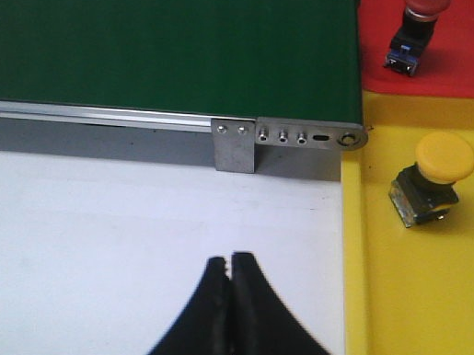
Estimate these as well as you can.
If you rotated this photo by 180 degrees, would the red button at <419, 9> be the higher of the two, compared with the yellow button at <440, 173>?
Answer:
No.
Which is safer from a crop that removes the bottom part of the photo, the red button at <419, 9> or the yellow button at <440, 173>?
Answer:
The red button.
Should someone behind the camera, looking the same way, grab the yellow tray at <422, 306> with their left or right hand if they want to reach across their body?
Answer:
Left.
